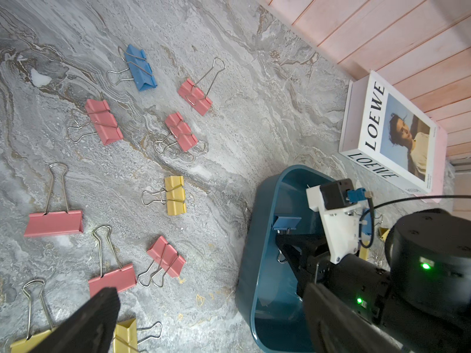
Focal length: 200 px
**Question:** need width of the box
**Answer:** Approx. 18.0cm.

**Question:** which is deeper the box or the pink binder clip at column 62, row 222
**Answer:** The box.

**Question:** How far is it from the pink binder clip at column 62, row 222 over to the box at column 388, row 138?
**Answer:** Approx. 58.7cm.

